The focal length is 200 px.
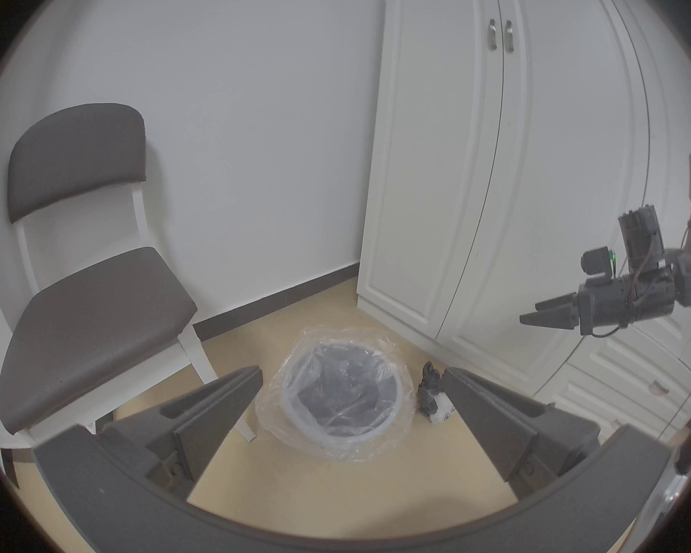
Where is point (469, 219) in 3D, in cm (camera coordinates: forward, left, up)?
(47.4, -33.6, 15.5)

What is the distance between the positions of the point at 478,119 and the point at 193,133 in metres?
0.77

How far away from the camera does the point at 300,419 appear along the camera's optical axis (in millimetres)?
284

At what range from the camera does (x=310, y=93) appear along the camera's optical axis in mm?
558

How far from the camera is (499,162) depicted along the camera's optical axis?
0.37 metres

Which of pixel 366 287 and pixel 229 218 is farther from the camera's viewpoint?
pixel 366 287

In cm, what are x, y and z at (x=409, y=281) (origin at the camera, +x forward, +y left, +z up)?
(68.7, -22.5, -1.8)

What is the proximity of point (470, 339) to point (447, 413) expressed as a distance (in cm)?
24.4

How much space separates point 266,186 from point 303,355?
1.862 ft

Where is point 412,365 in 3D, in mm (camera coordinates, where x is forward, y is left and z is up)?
(675, -244, -328)

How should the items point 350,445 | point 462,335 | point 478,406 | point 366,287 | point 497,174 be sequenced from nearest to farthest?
1. point 478,406
2. point 350,445
3. point 497,174
4. point 462,335
5. point 366,287

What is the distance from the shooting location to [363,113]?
2.456 feet

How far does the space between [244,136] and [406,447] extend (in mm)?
1014

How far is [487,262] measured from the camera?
1.548 ft

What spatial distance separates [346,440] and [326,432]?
1.33 inches

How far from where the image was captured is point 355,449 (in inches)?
10.48

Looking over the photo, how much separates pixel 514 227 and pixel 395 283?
440mm

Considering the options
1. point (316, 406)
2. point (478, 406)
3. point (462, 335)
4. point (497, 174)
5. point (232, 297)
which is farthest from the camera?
point (232, 297)

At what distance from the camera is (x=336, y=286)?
1.10 m

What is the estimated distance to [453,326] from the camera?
0.60m

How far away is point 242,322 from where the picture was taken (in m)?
0.77

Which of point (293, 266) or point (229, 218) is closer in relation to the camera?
point (229, 218)

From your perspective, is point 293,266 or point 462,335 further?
point 293,266
